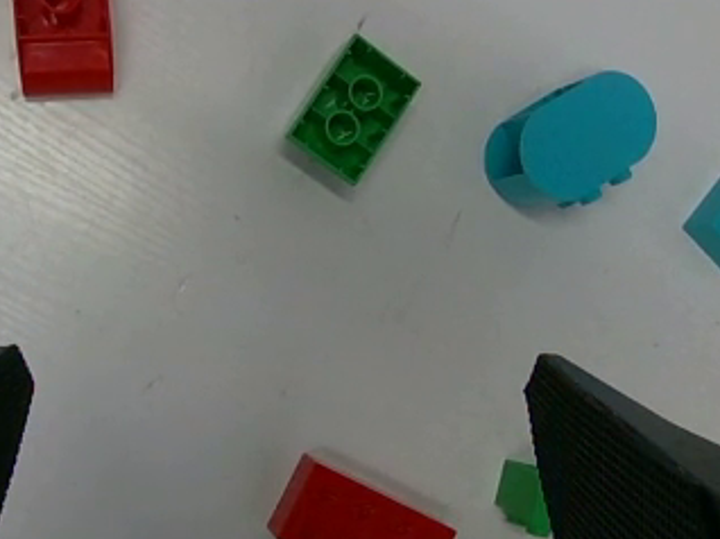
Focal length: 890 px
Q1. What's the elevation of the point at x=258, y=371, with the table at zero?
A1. 0 cm

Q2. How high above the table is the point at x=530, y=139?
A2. 3 cm

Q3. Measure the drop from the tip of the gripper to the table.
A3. 18 cm

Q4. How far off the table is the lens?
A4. 33 cm

